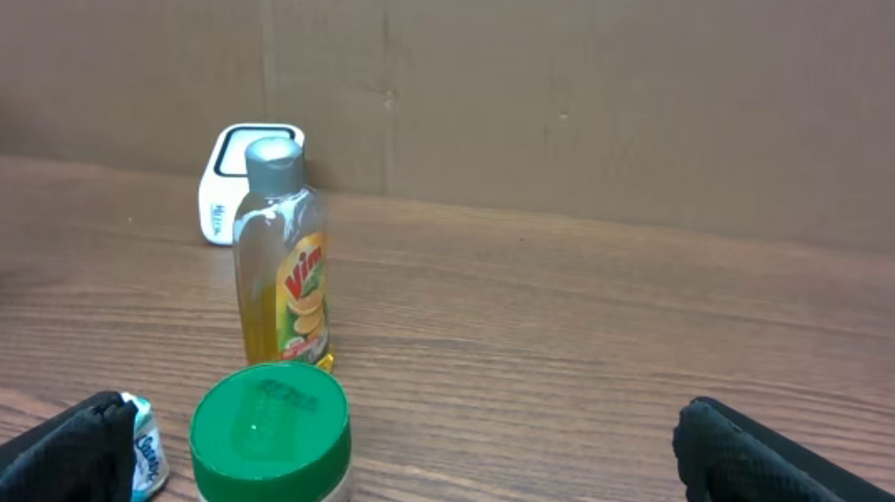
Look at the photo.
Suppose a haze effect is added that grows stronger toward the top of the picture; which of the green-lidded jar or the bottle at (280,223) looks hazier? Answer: The bottle
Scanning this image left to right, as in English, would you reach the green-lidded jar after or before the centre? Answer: Before
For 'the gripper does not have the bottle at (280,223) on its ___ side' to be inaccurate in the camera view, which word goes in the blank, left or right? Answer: Left
